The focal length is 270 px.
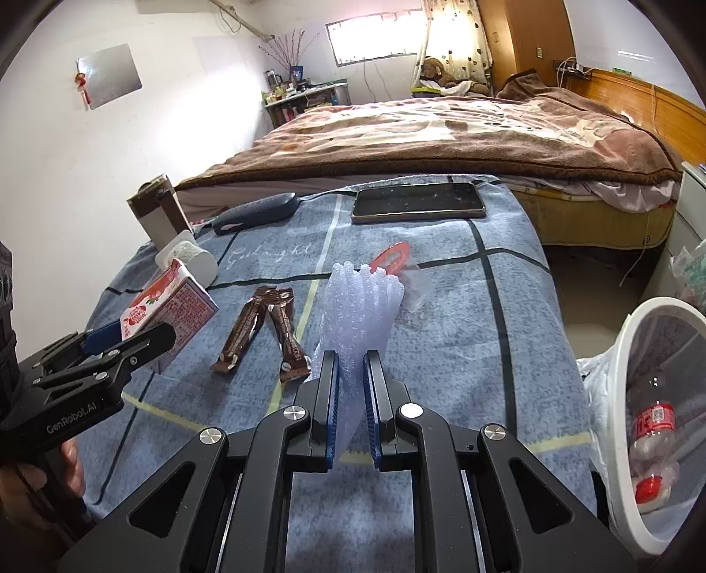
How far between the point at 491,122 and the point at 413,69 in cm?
175.9

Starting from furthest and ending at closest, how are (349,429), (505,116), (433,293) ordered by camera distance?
(505,116), (433,293), (349,429)

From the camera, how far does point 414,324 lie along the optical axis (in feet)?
0.63

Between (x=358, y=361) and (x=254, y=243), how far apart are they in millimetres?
263

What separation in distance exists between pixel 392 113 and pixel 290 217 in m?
1.12

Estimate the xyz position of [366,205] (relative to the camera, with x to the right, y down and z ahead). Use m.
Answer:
(0.026, -0.108, 0.324)

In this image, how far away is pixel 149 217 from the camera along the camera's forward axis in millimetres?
347

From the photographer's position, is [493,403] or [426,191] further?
[426,191]

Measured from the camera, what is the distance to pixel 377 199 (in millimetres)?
329

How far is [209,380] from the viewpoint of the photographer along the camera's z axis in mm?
202

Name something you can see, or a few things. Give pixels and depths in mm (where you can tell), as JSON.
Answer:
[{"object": "white bin", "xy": [627, 348]}, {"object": "blue blanket", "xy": [463, 309], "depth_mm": 187}, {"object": "bubble wrap", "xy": [358, 309], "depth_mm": 126}]

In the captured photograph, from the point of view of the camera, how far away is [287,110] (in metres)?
2.14

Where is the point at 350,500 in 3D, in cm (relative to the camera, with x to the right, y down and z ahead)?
(0.2, 11.4, 11.8)

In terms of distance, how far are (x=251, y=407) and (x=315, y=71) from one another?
2.97m

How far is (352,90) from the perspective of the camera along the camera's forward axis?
7.088 ft

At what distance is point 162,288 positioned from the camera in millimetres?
162

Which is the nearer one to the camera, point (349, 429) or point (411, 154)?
point (349, 429)

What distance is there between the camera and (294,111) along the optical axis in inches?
84.74
